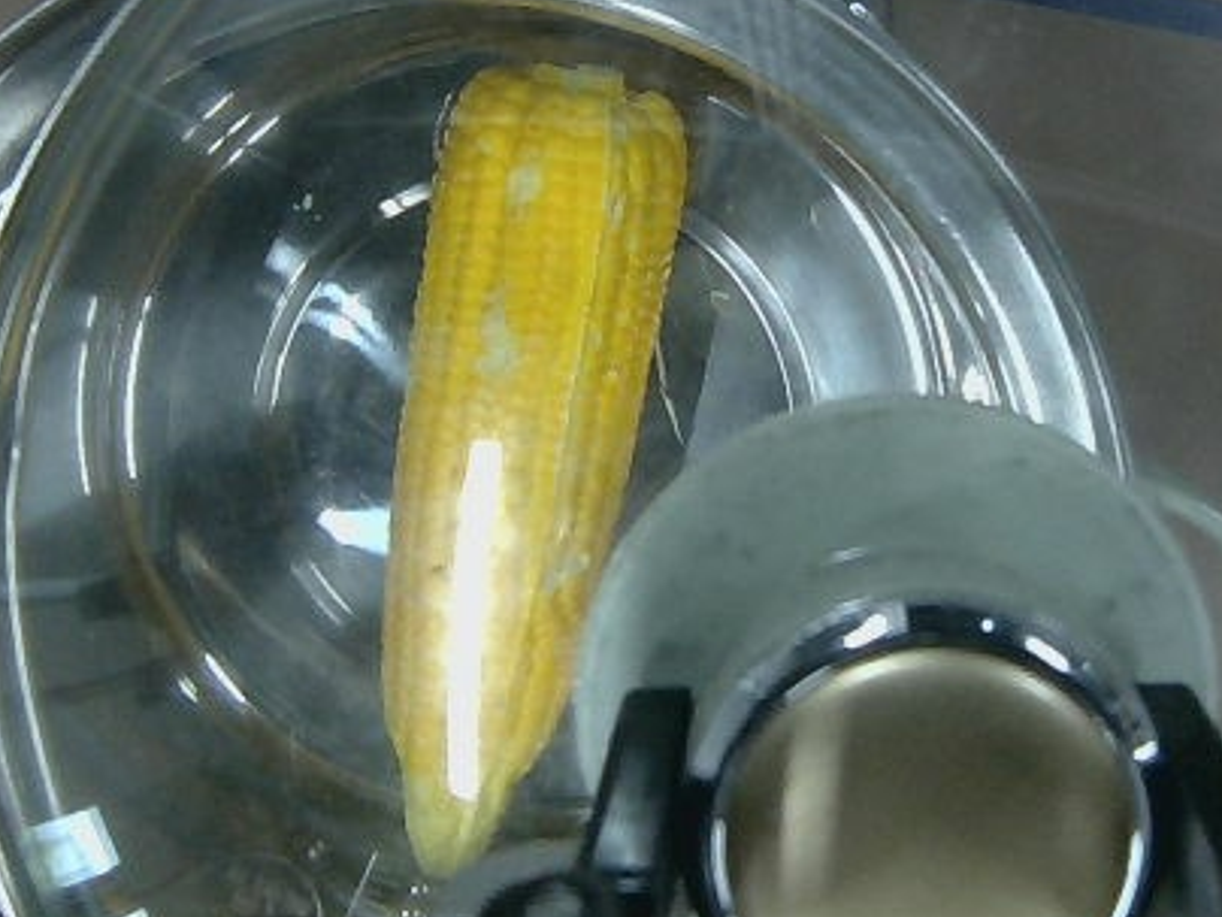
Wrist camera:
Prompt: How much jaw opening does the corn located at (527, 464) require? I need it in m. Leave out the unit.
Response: 0.047

